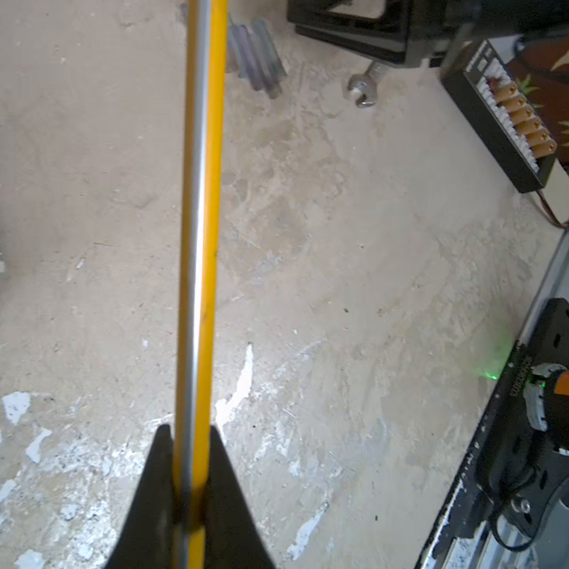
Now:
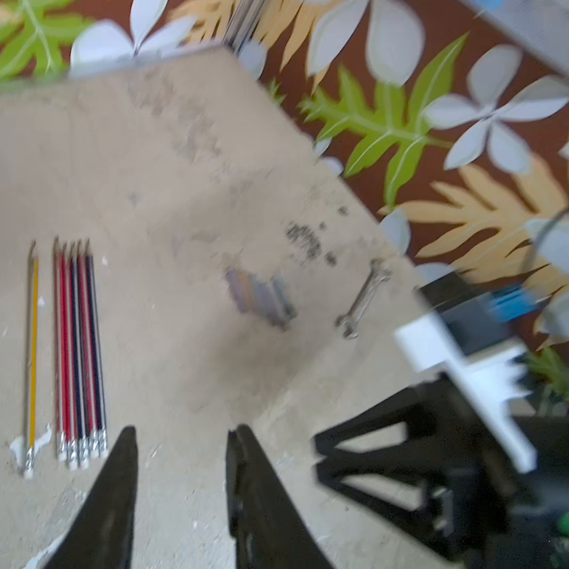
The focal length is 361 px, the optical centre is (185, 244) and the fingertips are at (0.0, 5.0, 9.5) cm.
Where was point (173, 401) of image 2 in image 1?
[104, 196]
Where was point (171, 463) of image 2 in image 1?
[105, 274]
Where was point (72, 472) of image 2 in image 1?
out of view
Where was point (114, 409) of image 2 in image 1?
[10, 209]
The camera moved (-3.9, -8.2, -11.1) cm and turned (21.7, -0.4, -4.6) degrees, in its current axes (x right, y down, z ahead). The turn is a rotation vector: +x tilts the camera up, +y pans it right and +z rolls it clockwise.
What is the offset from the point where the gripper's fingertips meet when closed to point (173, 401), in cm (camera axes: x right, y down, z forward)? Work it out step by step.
Match in image 1: (104, 196)
Lens distortion: small, but non-square pixels can throw off triangulation
Depth by eye ≈ 33.2 cm
Right of the camera ≈ -1.1 cm
Down from the camera ≈ 13.6 cm
From the fingertips = (right, down, depth) - fingertips = (-1.1, 13.6, 33.2) - (0.0, 5.0, 9.5) = (-1.1, 8.6, 23.7) cm
If I closed now, would that point be between the fingertips? no
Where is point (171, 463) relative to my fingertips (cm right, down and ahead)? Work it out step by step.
Match in image 1: (105, 274)
Lens distortion: small
Corrected for the turn = (105, 274) rotated by (-21.7, 0.4, 4.6) degrees = (91, 416)
Disparity in x = 91 - 171 = -80 px
Pixels from centre = 91 - 185 = -94 px
Depth = (focal length · move right - pixels from centre · move ahead) / disparity = (361 · (-3.9) - (-94) · (-11.1)) / (-80) = (-1407.9 - 1043.4) / (-80) = -2451.3 / (-80) = 30.6 cm
Right of the camera ≈ -1.2 cm
Down from the camera ≈ 17.5 cm
From the fingertips = (right, down, depth) - fingertips = (-1.2, 17.5, 30.6) - (0.0, 5.0, 9.5) = (-1.2, 12.5, 21.1) cm
If I closed now, would that point be between the fingertips? no
